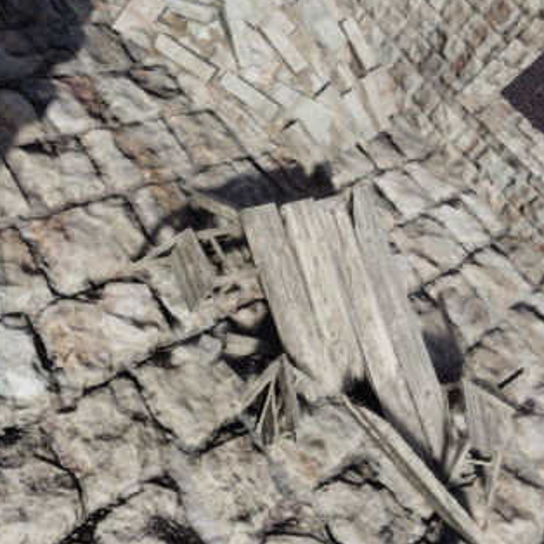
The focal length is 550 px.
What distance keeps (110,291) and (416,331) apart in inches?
121

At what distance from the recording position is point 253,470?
495cm

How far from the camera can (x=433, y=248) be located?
7.78 m

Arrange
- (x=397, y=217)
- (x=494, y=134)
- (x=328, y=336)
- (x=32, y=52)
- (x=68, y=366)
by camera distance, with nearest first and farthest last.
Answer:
(x=68, y=366), (x=328, y=336), (x=32, y=52), (x=397, y=217), (x=494, y=134)

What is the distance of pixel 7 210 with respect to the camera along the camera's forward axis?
193 inches

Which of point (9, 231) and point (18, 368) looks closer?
point (18, 368)

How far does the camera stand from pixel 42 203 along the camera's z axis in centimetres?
512

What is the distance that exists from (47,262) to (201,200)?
1834 millimetres

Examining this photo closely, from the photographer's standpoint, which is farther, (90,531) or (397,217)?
(397,217)

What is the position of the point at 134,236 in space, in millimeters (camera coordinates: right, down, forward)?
(-1404, -377, 5495)

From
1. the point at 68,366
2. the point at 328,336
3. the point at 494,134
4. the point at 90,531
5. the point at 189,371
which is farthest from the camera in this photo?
the point at 494,134

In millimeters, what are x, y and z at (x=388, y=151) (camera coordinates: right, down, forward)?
(1774, -1902, 8598)

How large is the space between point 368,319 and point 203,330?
1609 mm

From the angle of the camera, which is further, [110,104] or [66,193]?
[110,104]

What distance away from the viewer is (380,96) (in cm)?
891

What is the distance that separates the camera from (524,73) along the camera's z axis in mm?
14817

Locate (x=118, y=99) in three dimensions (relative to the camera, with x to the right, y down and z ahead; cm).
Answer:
(-184, -208, 627)

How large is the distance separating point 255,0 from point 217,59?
1143mm

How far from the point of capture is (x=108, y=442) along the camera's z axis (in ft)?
14.6

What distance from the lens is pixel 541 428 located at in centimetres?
692

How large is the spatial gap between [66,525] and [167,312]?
6.20ft

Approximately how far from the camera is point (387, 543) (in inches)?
207

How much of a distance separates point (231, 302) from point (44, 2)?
453 cm
